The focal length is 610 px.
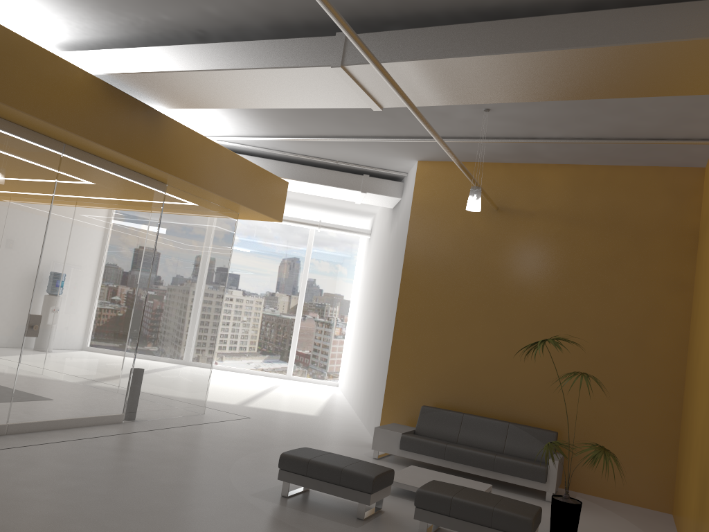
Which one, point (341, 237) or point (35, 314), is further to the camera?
point (341, 237)

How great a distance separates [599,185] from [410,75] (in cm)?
433

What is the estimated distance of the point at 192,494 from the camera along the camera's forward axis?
5.59 m

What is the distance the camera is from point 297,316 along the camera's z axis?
17.4 metres

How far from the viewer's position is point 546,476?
7371 millimetres

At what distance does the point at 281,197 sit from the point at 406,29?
535cm

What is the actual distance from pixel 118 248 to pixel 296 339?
32.3ft

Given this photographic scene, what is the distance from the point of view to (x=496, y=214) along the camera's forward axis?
920 cm

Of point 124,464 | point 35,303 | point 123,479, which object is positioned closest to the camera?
point 123,479

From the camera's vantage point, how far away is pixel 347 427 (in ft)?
35.0

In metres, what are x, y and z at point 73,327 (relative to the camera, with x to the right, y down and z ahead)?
(-3.36, 0.73, 7.36)

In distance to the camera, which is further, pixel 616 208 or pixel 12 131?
pixel 616 208

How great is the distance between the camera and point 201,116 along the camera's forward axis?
927 cm

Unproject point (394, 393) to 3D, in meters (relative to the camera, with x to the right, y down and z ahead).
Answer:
(0.61, 1.95, 9.42)

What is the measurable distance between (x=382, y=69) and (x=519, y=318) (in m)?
5.03

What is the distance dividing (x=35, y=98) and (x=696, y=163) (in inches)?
311

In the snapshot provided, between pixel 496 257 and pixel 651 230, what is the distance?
2.10 metres

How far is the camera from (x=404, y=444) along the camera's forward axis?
812 cm

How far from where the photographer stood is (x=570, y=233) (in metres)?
8.72

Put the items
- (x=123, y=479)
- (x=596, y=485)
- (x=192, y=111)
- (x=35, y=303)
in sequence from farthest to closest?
(x=192, y=111), (x=596, y=485), (x=35, y=303), (x=123, y=479)

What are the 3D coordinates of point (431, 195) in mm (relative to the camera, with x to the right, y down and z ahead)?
(1205, -1107, 9668)

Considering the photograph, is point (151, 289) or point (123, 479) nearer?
point (123, 479)

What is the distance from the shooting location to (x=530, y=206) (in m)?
9.01
